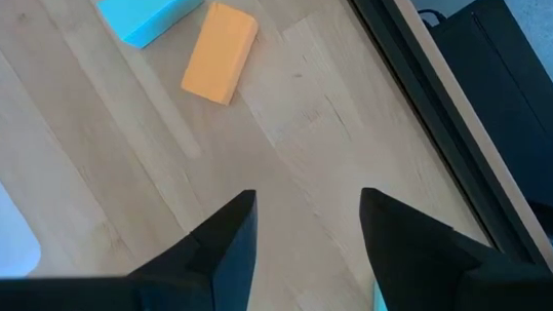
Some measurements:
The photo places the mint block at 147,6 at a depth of 21.7 cm.
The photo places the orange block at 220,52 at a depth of 21.6 cm.
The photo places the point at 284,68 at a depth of 24.2 cm.
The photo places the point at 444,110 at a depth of 22.3 cm.
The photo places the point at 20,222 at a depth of 26.7 cm.
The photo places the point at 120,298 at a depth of 3.4 cm.
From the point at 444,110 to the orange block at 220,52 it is 15.5 cm.
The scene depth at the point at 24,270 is 27.1 cm.
